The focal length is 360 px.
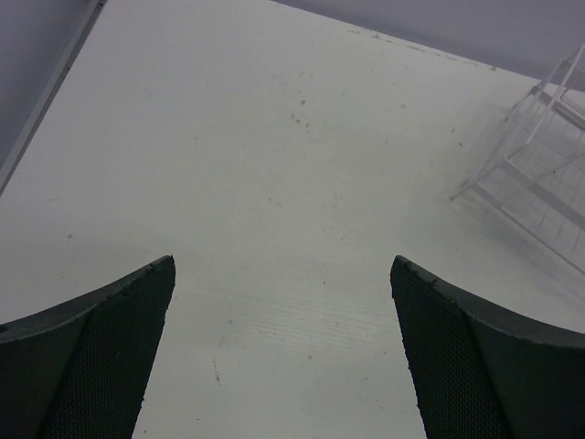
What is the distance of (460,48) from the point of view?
65.2 centimetres

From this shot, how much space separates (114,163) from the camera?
417 millimetres

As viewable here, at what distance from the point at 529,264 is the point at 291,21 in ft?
1.71

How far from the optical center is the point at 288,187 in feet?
1.49

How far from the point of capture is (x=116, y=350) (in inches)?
4.10

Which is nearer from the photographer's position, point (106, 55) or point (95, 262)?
point (95, 262)

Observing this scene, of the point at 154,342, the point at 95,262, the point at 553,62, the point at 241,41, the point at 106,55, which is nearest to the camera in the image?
the point at 154,342

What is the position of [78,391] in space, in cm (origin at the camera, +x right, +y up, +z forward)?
(-5.4, -4.2, 8.7)

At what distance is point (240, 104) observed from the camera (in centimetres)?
49.1

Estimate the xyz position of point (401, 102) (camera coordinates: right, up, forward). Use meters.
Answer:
(0.164, 0.189, 0.563)

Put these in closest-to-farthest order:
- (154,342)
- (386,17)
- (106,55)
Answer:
(154,342)
(106,55)
(386,17)

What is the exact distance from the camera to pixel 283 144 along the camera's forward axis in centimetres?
47.9

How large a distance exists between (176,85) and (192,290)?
28.2cm

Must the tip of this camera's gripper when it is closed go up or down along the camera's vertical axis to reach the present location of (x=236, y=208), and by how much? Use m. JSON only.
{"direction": "up", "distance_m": 0.040}

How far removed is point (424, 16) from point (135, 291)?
0.68 m

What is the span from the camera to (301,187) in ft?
1.50

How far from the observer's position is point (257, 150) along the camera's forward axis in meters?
0.47

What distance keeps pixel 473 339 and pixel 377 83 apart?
55.5 centimetres

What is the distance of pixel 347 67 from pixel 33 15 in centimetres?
42.7

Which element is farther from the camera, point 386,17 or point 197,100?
point 386,17

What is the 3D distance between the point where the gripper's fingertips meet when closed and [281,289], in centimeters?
25.6

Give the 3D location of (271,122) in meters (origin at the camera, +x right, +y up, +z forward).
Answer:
(-0.036, 0.138, 0.491)

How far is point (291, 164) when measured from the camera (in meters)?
0.47

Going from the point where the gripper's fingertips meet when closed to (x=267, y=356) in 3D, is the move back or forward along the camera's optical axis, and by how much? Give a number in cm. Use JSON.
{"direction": "forward", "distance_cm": 22.0}

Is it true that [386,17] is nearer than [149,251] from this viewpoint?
No

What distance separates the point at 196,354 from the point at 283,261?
0.445 feet

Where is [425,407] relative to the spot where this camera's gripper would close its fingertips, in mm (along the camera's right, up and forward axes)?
(48, -33, -38)
